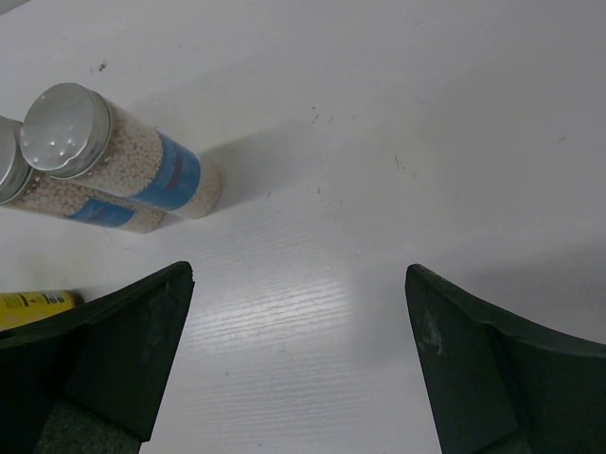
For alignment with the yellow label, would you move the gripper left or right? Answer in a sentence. That's left.
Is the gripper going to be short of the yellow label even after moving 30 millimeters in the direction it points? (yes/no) yes
